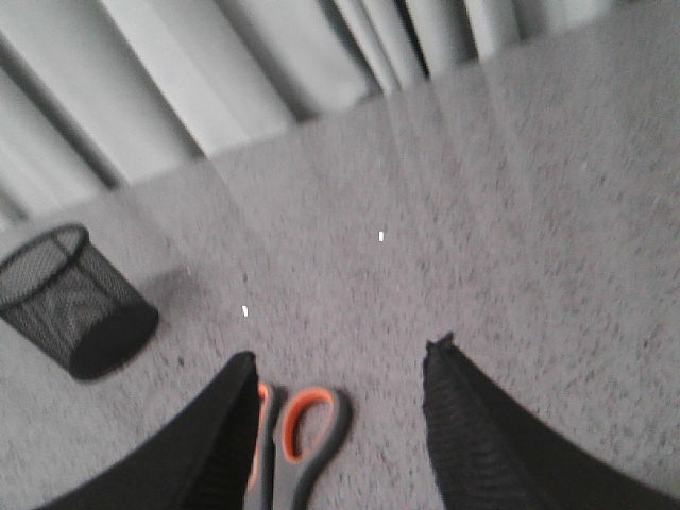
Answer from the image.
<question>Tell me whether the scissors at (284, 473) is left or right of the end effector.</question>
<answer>Confirmed: left.</answer>
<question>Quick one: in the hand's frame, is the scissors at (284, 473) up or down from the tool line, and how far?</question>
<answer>You'd move 136 mm down.</answer>
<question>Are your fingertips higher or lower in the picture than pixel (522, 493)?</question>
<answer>The fingertips are higher in the picture.</answer>
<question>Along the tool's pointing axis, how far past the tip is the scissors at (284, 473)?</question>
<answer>Close to 115 mm.</answer>
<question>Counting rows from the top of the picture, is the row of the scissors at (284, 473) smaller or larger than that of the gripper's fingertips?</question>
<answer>The row number is larger for the scissors at (284, 473).</answer>
